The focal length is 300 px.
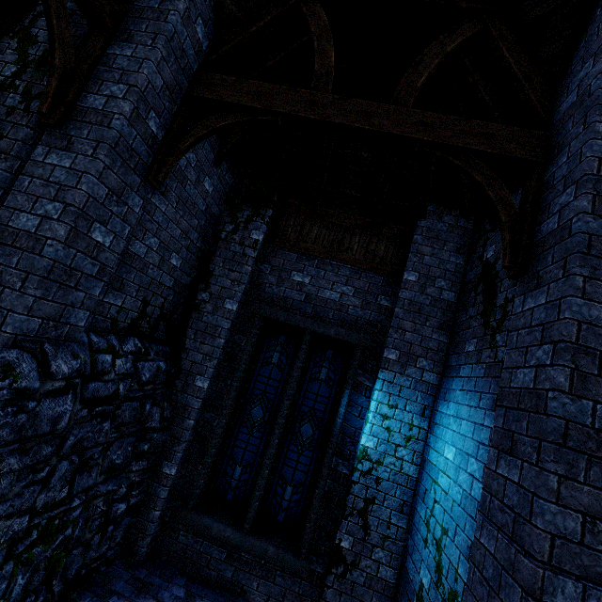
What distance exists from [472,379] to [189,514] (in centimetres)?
501

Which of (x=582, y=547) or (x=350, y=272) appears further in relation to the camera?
(x=350, y=272)

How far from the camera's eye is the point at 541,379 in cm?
239

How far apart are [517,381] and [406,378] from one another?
253 centimetres

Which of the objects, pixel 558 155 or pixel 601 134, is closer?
pixel 601 134

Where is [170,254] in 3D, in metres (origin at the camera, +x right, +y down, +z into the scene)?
(-2.21, -0.79, 5.11)

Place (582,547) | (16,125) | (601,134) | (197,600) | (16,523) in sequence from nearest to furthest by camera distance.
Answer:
(582,547) < (601,134) < (16,523) < (16,125) < (197,600)

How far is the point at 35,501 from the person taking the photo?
10.2 feet

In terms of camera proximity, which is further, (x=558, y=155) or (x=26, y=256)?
(x=558, y=155)

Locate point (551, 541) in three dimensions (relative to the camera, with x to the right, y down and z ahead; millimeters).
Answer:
(1647, 1579, 1978)

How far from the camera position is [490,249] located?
4.82m

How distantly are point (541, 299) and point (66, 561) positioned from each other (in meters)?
6.10

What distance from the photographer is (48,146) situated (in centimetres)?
316

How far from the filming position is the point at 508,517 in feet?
7.57

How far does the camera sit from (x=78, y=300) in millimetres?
3289

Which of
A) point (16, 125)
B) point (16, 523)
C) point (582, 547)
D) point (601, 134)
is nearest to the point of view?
point (582, 547)

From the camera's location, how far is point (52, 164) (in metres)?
3.10

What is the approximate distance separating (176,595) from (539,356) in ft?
19.1

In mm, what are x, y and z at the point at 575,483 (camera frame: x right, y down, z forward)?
(1859, 1241, 2041)

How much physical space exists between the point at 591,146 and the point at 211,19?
4.67 m

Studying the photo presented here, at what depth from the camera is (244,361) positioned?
5.63 meters

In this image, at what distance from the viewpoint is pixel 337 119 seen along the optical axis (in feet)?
11.9

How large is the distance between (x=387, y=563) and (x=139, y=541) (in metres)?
3.93
